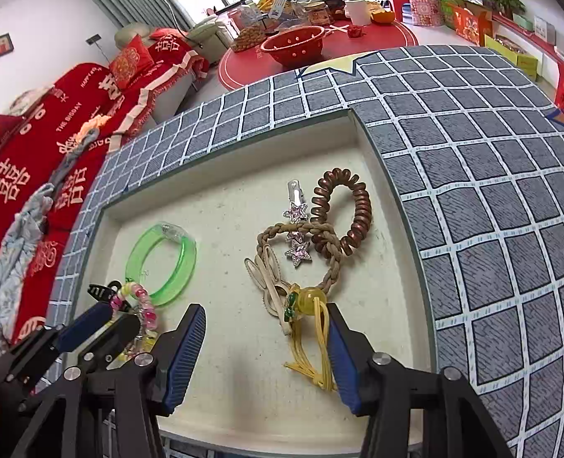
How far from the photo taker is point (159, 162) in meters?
0.315

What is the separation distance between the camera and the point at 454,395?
0.053 meters

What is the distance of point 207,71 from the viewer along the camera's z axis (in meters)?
1.924

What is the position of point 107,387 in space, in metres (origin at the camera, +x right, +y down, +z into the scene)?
(-0.057, 0.052, 0.057)

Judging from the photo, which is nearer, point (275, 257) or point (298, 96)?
point (275, 257)

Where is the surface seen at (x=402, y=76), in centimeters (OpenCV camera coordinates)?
(14.1, -17.7, 23.3)

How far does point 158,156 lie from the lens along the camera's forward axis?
0.329m

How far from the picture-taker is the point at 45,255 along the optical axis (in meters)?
0.621

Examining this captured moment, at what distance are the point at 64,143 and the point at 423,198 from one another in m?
1.797

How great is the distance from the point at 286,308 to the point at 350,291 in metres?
0.039

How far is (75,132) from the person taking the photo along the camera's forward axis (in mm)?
1190

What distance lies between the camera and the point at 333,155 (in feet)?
0.651

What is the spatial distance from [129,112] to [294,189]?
133.2cm

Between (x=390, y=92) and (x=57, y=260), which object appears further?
(x=57, y=260)

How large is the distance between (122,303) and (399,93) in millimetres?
336

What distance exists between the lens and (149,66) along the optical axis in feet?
4.812

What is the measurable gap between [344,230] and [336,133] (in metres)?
0.079

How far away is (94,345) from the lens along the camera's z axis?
0.376ft

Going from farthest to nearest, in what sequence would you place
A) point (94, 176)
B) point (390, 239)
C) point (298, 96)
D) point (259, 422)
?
point (94, 176), point (298, 96), point (390, 239), point (259, 422)

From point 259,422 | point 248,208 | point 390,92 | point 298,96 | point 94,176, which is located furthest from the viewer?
point 94,176

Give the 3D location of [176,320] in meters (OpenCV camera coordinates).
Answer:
(-0.078, 0.068, 0.171)

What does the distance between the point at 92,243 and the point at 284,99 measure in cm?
28.0

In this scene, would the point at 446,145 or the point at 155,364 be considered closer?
the point at 155,364
